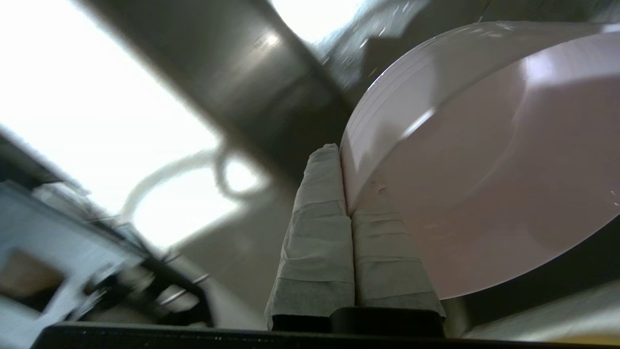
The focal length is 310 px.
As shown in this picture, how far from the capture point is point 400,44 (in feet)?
1.09

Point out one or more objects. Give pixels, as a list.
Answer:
- pink bowl (484, 170)
